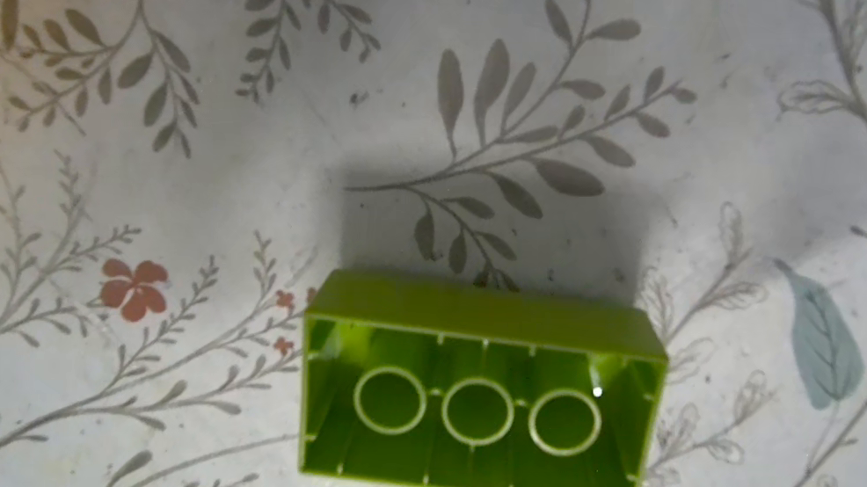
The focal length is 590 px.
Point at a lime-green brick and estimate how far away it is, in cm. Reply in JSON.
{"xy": [461, 388], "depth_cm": 11.1}
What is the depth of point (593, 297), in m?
0.12
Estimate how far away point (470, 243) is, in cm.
12.2
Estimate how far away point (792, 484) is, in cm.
13.8
